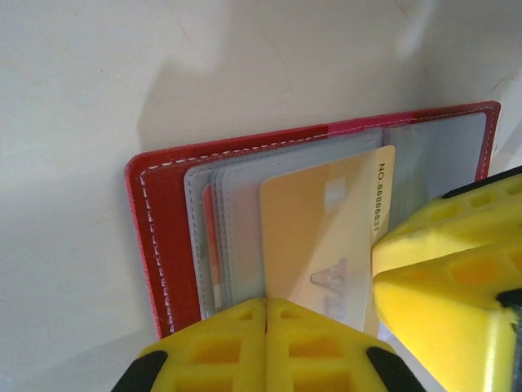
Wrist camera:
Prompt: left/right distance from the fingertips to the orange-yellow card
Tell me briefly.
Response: Maybe 0.7 in to the right.

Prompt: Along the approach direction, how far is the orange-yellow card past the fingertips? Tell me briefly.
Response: 0.7 in along the approach axis.

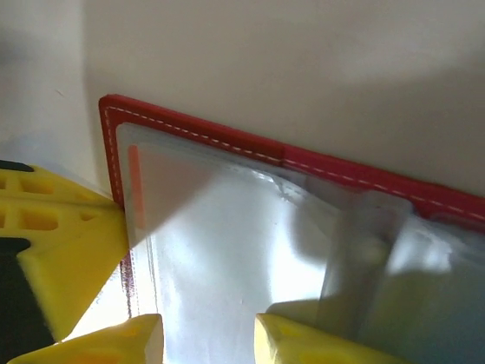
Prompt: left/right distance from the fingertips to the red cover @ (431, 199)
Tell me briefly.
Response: Maybe 1.5 in to the right.

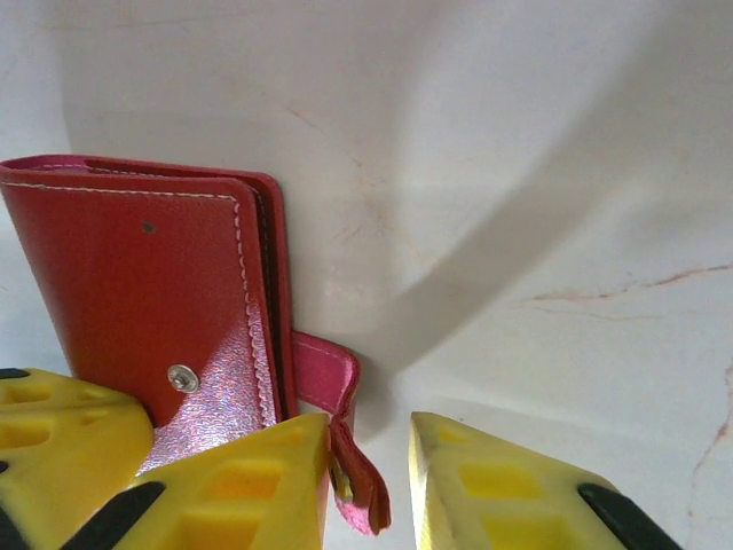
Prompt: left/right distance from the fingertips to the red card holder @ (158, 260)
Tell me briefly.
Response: Maybe 1.9 in to the left.

